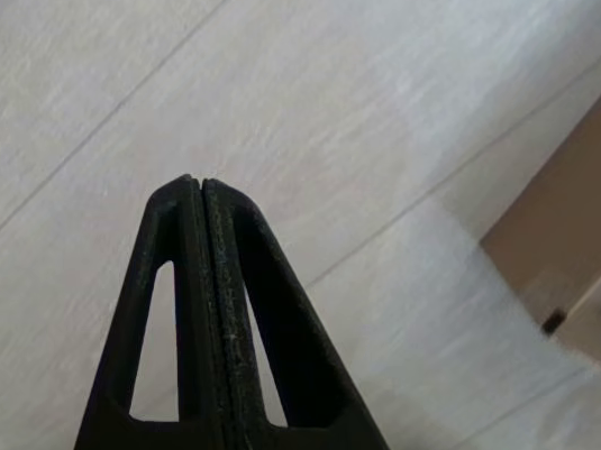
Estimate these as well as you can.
- Would the surface at (301, 26) be farther from the viewpoint than the surface at (529, 348)? Return a boolean.
- False
- Looking at this photo, what's the depth of the surface at (422, 226)? A rough figure will do. Use a full sentence.
- Relative to the camera, the surface at (422, 226) sits at a depth of 58 cm.
- Is the separation between the surface at (484, 192) and the camera under 130 cm? Return a boolean.
- True
- distance camera the surface at (500, 113)
A rough figure will do. Use a full sentence.
- The surface at (500, 113) sits 55 cm from the camera.
- Using depth, how far is the surface at (483, 366) from the surface at (500, 113)? A rough figure will do. Use a full sentence.
- The distance from the surface at (483, 366) to the surface at (500, 113) is 21 cm.
